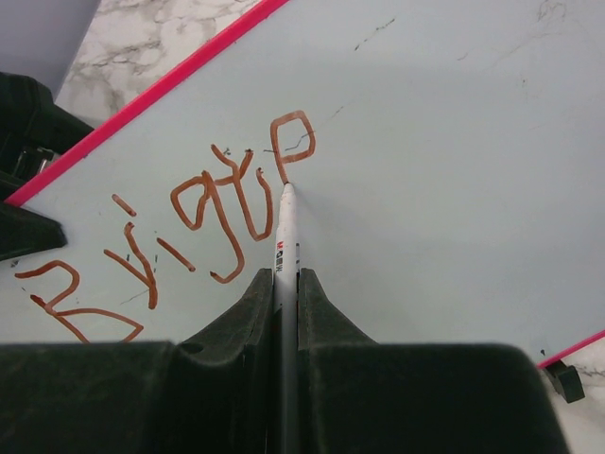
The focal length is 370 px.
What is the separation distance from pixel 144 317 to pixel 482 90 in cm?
20.5

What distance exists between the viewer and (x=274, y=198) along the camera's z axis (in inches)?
7.09

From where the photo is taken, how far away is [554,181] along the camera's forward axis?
19.5 centimetres

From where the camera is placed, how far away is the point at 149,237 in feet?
0.596

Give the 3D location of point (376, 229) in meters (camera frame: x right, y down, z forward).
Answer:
(0.038, 0.000, 0.198)

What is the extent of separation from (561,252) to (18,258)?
0.976ft

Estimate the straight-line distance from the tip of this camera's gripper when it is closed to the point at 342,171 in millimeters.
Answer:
60

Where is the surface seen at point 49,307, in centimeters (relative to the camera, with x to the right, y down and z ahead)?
(-13.4, 4.1, 19.2)

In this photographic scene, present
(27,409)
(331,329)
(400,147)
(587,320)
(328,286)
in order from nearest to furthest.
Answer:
(27,409)
(331,329)
(400,147)
(328,286)
(587,320)

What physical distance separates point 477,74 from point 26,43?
0.685 m

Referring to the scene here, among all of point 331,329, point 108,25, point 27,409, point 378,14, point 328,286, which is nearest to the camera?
point 27,409

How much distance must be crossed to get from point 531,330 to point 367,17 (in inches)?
9.03

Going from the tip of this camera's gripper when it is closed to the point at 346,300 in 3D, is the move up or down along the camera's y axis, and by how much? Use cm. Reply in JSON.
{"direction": "down", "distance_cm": 2.2}

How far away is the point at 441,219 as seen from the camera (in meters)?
0.202

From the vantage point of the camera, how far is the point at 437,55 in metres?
0.158

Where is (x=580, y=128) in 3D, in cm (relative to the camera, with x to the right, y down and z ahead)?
(13.6, -5.0, 18.1)

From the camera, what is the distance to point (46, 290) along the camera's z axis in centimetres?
18.8

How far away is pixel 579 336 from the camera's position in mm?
259

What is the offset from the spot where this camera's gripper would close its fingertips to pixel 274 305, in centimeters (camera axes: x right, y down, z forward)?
(-0.2, 0.2, -4.4)

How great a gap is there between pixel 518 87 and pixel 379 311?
5.49 inches

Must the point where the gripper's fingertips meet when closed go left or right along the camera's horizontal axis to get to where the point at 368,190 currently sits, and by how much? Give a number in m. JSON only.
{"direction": "right", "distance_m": 0.038}

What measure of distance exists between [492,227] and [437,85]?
9.2 centimetres

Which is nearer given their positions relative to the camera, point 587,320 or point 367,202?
point 367,202

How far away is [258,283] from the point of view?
12.4cm

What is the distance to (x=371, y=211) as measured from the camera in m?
0.191

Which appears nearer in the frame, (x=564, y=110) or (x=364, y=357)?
(x=364, y=357)

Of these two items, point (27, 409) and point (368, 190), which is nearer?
point (27, 409)
